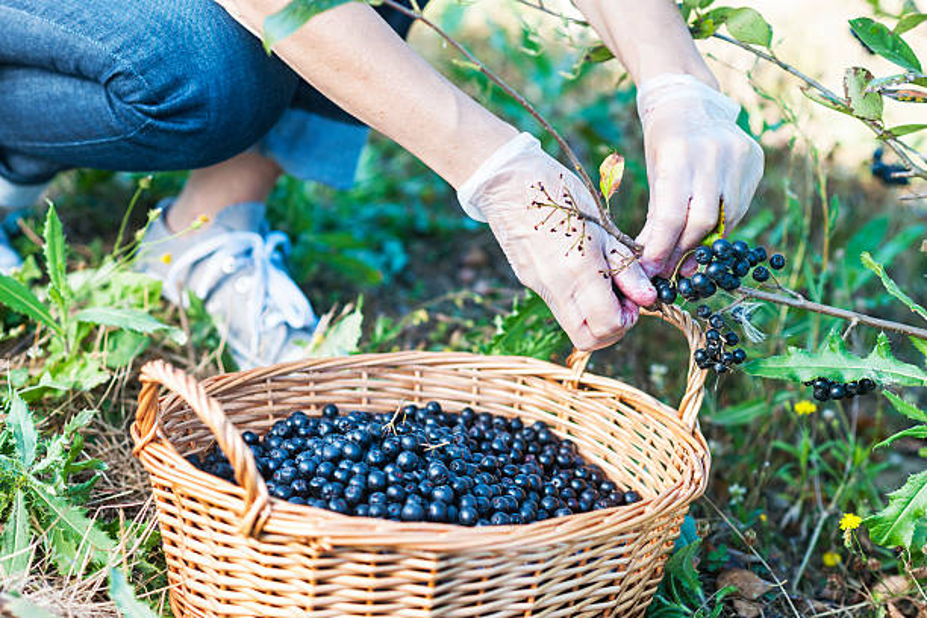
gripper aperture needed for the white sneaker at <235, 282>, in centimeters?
9.6 centimeters
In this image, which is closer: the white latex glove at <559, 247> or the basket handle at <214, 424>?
The basket handle
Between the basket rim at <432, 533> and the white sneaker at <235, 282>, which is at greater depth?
The white sneaker
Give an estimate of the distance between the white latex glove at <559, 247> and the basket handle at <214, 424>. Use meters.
0.278 meters
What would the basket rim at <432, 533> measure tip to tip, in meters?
0.337 meters
